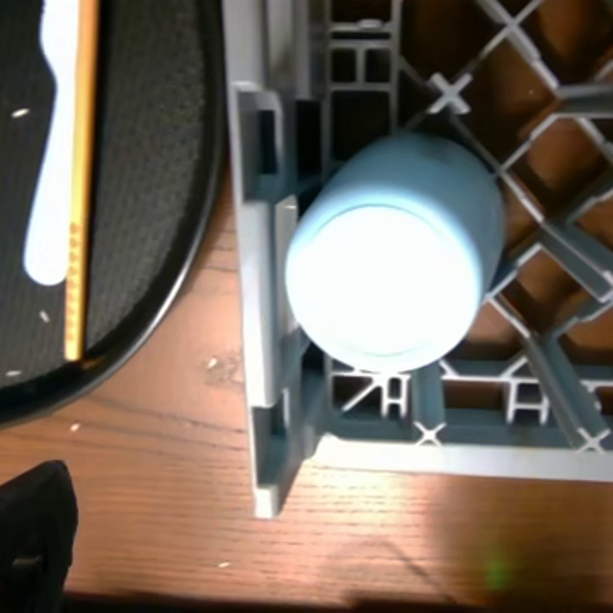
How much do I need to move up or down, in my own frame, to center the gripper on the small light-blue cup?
2.2 cm up

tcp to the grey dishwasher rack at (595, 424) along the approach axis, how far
7.6 cm

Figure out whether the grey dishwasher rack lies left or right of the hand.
right

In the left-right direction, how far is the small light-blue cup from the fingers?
0.4 cm right

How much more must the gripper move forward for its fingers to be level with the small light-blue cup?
6.9 cm

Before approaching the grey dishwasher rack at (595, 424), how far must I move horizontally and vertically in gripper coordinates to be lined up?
7.4 cm right and 4.0 cm down

